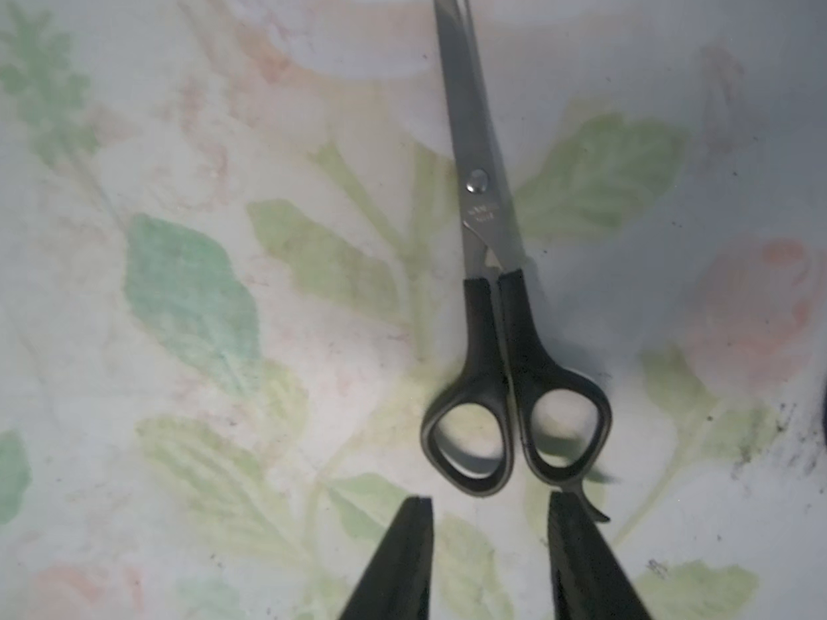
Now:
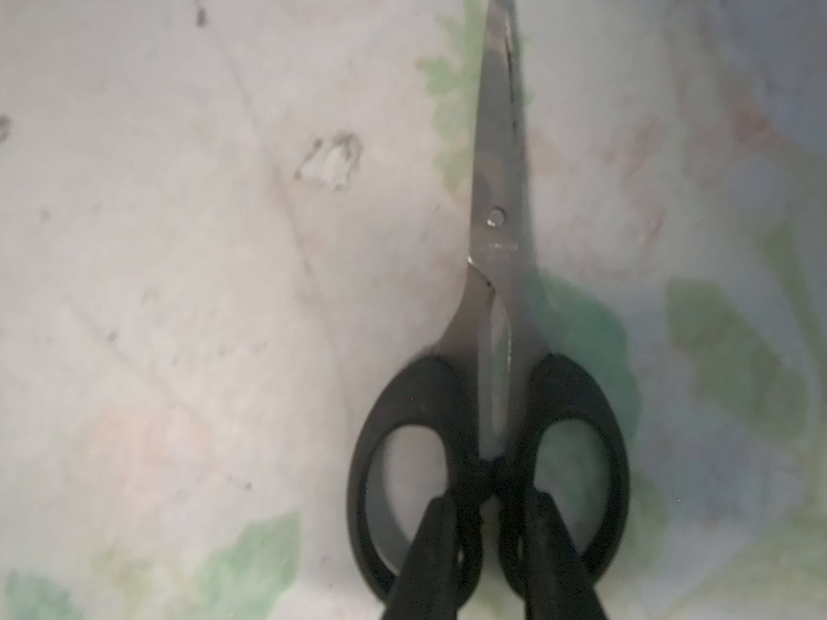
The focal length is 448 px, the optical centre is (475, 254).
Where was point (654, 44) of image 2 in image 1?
[174, 17]
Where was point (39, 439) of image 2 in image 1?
out of view
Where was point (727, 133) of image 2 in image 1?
[258, 77]
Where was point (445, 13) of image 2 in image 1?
out of view
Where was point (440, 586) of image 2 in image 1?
on the gripper
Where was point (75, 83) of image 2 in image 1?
out of view
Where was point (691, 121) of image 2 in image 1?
[224, 73]
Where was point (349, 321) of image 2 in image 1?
[6, 280]
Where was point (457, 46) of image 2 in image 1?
[17, 52]
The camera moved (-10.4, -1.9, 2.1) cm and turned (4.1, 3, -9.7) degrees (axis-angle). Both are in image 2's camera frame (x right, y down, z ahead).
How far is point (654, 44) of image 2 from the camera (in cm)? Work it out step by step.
In image 1: (174, 17)
Lens distortion: small, but non-square pixels can throw off triangulation
Depth ≈ 8.7 cm
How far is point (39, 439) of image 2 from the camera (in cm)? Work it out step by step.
In image 1: out of view, so can't triangulate
Depth ≈ 8.8 cm
